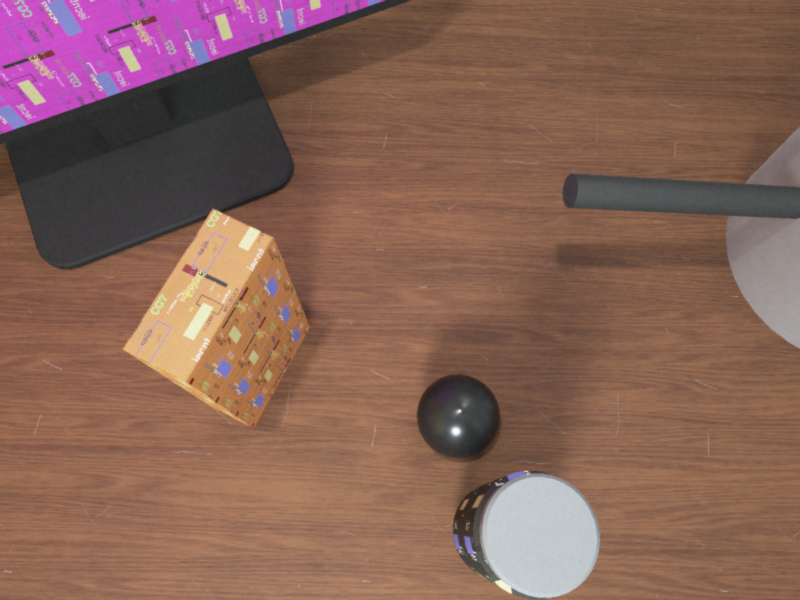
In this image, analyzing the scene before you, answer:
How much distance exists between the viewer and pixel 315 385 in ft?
1.730

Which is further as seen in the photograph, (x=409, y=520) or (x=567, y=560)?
(x=409, y=520)

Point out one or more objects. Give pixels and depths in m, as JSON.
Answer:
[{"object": "monitor", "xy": [142, 138], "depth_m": 0.582}, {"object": "box", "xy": [224, 320], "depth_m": 0.356}]

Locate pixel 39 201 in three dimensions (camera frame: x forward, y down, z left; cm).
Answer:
(56.2, -8.2, 29.9)

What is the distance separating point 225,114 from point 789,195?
44.5cm

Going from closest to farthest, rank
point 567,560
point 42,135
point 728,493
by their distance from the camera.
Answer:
point 567,560 < point 728,493 < point 42,135

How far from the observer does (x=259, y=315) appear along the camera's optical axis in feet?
1.336

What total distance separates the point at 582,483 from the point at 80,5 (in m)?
0.475

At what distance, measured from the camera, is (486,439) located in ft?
1.545

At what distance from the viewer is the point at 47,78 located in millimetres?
470

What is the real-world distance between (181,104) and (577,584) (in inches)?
19.30

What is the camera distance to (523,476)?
363 mm

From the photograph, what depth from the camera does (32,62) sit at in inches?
17.81

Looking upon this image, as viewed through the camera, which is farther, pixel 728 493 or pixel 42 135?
pixel 42 135

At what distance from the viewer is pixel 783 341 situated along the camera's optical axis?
1.787 feet

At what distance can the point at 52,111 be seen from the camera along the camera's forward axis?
49.9 centimetres

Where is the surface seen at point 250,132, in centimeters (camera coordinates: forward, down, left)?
(58.5, -14.5, 12.9)

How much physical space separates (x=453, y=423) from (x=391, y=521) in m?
0.096
